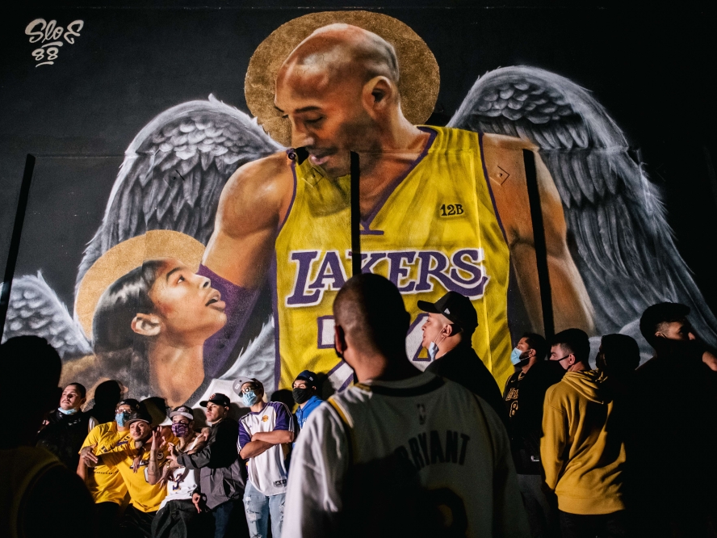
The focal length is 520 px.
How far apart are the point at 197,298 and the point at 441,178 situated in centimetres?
364

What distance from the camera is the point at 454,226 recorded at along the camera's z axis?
6.98m

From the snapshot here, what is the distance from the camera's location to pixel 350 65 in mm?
7546

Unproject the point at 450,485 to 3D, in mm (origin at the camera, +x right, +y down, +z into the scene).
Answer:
(303, 711, 1714)

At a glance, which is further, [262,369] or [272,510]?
[262,369]

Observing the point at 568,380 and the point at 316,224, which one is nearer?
the point at 568,380

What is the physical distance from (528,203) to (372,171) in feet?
7.14

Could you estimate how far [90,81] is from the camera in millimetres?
7778

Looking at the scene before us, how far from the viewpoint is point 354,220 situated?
7.01 meters

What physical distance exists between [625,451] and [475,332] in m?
2.84

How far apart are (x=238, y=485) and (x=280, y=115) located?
4938 mm

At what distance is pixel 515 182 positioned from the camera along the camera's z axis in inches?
284

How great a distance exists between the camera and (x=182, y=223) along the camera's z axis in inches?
279

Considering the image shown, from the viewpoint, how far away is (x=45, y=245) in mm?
7078

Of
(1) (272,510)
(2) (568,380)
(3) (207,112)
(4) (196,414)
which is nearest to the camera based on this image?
(2) (568,380)

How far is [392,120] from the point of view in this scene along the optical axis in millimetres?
7420

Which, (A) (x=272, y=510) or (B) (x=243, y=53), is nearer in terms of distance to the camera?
(A) (x=272, y=510)

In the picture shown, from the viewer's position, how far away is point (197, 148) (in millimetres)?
7427

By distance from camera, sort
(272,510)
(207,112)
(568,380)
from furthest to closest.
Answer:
(207,112)
(272,510)
(568,380)

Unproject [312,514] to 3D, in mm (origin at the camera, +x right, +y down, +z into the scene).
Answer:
(-136, 717, 1523)

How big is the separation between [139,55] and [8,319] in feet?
13.9

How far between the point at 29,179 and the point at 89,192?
3.06 feet

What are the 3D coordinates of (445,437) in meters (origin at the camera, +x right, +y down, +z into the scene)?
(0.29, 0.56, 1.74)
